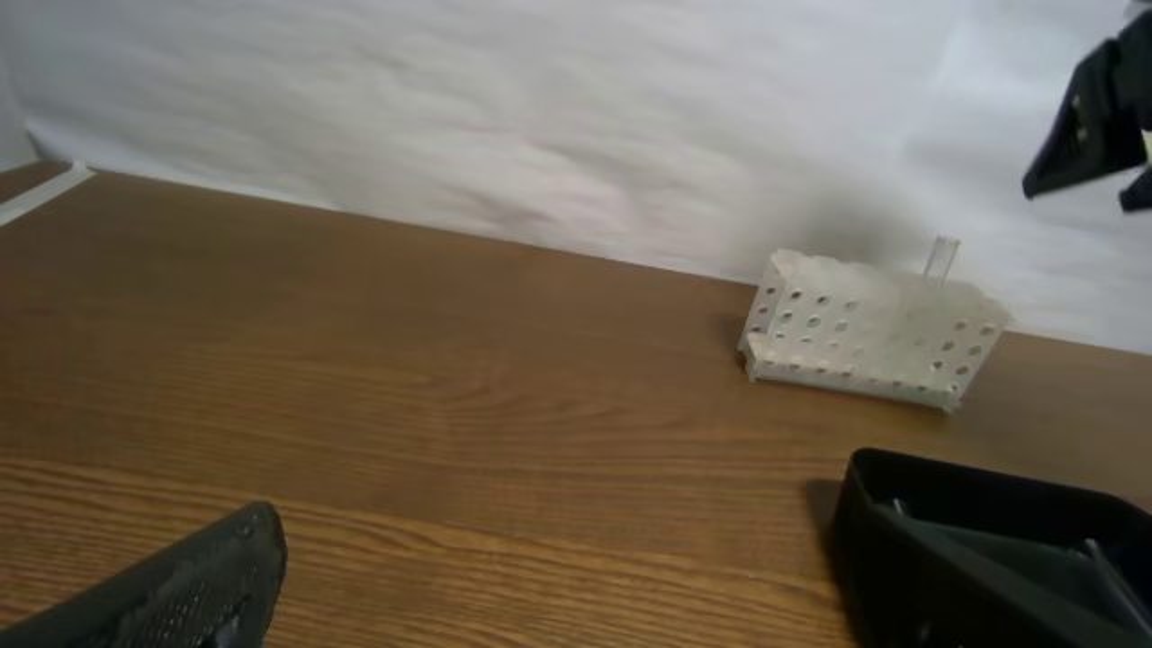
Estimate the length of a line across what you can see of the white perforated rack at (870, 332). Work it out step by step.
Physical span ≈ 18.8 cm
Opposite edges: (757, 294), (1001, 332)
Span in the image = sqrt((1001 - 757)^2 + (332 - 294)^2) = 247 px
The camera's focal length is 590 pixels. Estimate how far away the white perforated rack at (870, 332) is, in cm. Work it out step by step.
Depth = focal length * physical span / span in the image = 590 * 18.8 / 247 = 44.9 cm
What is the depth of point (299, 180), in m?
0.626
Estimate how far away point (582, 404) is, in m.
0.414
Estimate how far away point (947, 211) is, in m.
0.595
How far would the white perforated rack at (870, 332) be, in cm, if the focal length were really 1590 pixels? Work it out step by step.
Depth = focal length * physical span / span in the image = 1590 * 18.8 / 247 = 121.0 cm
